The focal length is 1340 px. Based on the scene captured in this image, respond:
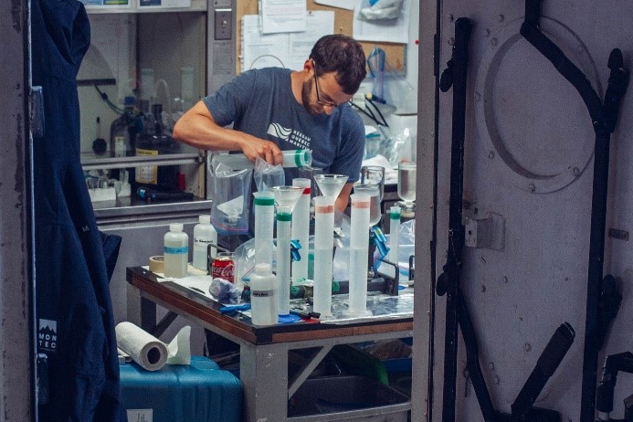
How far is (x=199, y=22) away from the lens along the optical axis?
6411 mm

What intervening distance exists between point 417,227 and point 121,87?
3.14 meters

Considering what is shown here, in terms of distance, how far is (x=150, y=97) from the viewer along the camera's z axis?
653cm

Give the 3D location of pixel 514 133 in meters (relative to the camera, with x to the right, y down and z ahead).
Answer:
(0.47, -0.18, 3.26)

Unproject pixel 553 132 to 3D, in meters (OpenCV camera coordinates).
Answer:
(0.55, -0.18, 3.16)

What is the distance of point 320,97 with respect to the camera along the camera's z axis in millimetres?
5421

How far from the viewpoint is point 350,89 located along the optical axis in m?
5.35

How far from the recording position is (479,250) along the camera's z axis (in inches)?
133

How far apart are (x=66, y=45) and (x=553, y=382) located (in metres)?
1.38

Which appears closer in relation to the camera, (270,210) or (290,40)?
(270,210)

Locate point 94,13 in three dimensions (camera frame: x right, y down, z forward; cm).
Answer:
(-104, -93, 627)

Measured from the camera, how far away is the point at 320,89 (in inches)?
213

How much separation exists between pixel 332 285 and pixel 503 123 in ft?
4.21

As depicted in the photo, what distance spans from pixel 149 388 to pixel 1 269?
1.63m

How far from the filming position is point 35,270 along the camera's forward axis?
8.53ft

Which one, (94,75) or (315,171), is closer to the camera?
(315,171)

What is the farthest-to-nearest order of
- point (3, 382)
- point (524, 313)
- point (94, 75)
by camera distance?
point (94, 75), point (524, 313), point (3, 382)

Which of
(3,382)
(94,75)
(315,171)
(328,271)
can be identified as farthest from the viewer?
(94,75)

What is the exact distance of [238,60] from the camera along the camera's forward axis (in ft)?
22.2

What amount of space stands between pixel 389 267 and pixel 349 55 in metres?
1.03

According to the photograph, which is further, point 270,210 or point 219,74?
point 219,74

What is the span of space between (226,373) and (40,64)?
1.70m

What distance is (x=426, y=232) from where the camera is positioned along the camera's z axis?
11.9 feet
